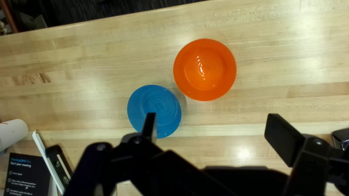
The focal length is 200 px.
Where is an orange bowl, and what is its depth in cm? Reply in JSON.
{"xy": [204, 69], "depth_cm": 42.7}
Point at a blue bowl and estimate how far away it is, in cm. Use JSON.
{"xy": [164, 104], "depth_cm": 45.9}
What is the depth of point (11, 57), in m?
0.515
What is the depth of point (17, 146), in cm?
58.4
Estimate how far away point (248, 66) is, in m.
0.409
